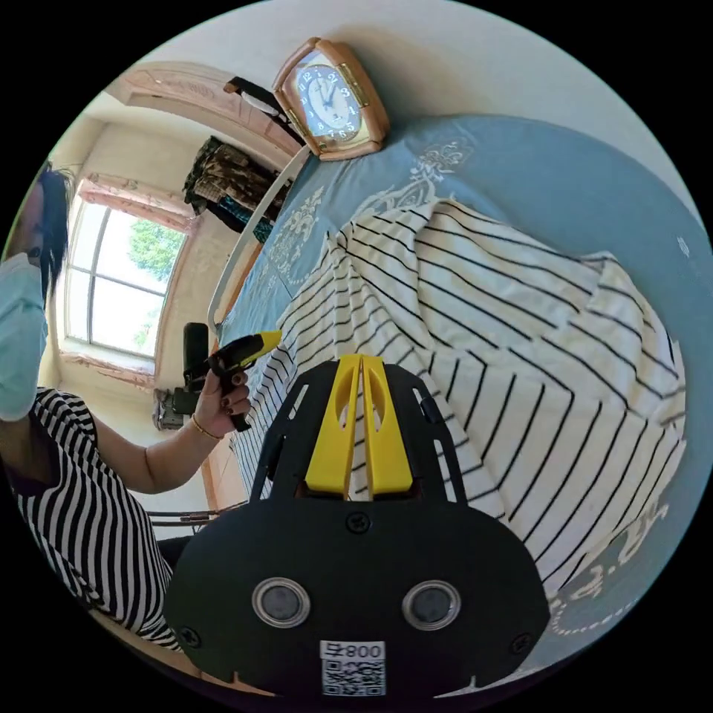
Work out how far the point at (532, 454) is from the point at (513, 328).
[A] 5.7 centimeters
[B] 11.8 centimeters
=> B
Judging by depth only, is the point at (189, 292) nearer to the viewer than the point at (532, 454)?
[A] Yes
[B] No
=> B
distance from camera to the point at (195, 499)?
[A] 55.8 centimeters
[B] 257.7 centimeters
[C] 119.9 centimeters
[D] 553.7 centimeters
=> B
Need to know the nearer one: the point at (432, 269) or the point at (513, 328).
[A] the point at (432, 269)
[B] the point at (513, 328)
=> B
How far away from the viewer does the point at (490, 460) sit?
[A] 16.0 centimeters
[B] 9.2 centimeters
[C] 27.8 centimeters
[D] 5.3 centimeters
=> A
